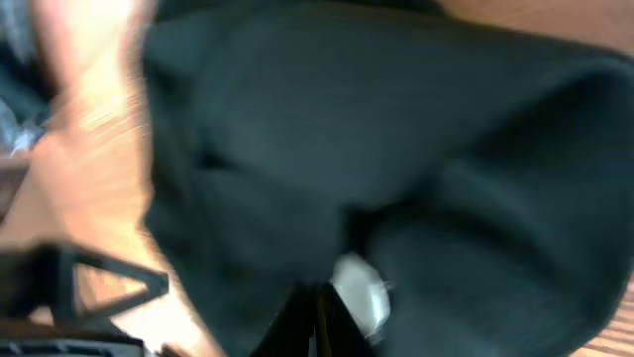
In camera coordinates, point (408, 94) has a depth of 11.9 cm.
Depth-wise, point (253, 123) exceeds point (395, 161) by 4.0 cm.
Measured point to point, point (253, 123) and point (395, 161) are 8.0 cm apart.
Point (593, 131) appears at a camera distance of 9.3 cm.
As for point (136, 55) and point (35, 46), the farther away is point (35, 46).
The range from the camera to point (286, 200) is 17.6 cm.
Measured in 3D, the distance from point (286, 200) to point (593, 131) is 13.0 cm.
